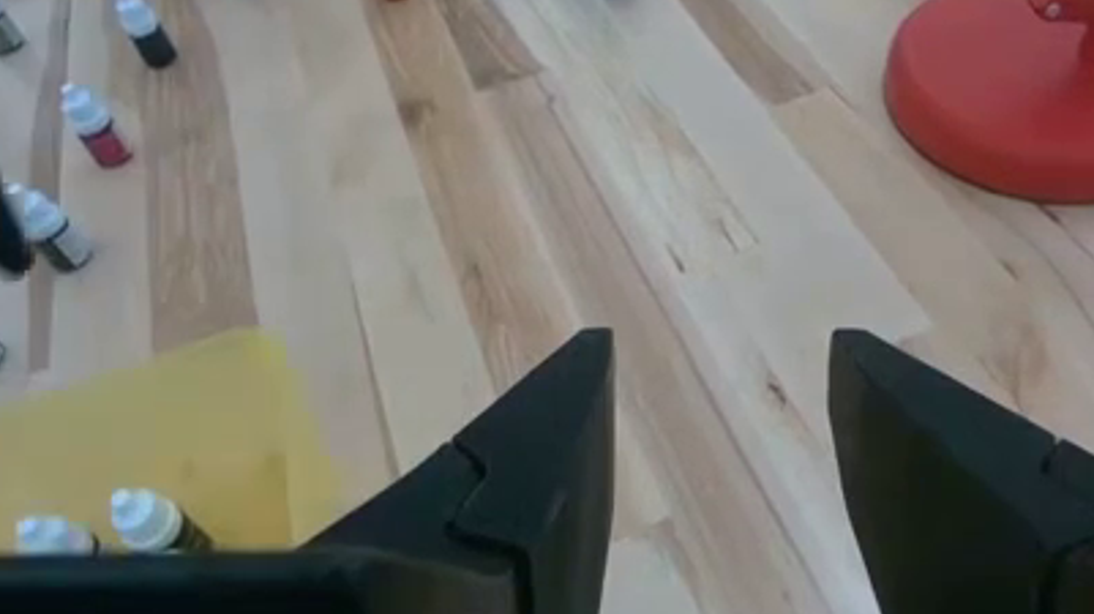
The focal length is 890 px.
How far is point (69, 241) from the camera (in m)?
0.416
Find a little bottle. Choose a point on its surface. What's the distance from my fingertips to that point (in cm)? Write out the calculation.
Where the fingertips would meet: at (725, 360), depth: about 10.9 cm
Little bottle: at (85, 113), depth: about 45.1 cm
Ahead = object depth - fingertip depth = 45.1 - 10.9 = 34.2 cm
Right of the fingertips: about -29.4 cm
Down from the fingertips: about -6.8 cm
Distance = sqrt(ahead^2 + right^2 + down^2) = sqrt(34.2^2 + (-29.4)^2 + (-6.8)^2) = 45.6 cm
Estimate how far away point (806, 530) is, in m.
0.310
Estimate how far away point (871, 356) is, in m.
0.096
